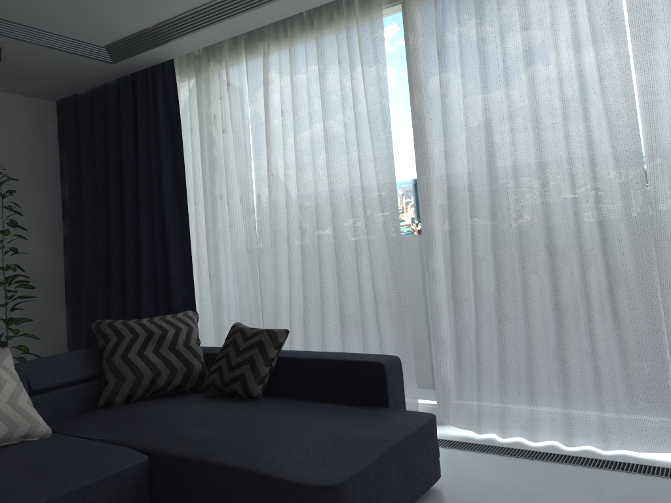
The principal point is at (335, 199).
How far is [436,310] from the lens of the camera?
10.5 ft

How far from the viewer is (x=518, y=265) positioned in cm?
295

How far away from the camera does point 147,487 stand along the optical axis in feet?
7.33

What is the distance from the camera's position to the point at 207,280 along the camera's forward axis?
14.0ft

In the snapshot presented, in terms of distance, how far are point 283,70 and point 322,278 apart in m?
1.42

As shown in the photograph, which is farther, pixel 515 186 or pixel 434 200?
pixel 434 200

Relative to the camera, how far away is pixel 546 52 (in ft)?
9.63

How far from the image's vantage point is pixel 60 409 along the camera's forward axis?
288 centimetres

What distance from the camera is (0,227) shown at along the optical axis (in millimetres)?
4714

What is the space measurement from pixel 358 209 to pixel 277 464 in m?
1.79

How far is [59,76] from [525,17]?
11.6ft

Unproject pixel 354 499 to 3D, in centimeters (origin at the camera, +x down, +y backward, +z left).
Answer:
(99, -191, -6)

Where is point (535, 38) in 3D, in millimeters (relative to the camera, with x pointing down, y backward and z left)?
(-815, -2920, -1010)

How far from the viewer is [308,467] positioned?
2.00m

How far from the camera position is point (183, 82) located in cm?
443

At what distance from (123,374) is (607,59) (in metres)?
2.88

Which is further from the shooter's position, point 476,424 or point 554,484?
point 476,424

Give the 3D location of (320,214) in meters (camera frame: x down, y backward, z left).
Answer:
(0.09, -3.69, 0.10)

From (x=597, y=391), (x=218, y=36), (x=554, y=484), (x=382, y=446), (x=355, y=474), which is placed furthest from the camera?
(x=218, y=36)

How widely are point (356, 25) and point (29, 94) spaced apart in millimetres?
3115

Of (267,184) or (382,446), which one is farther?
(267,184)

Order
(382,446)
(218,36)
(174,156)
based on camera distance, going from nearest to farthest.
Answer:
(382,446)
(218,36)
(174,156)

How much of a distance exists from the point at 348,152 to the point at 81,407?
202 centimetres
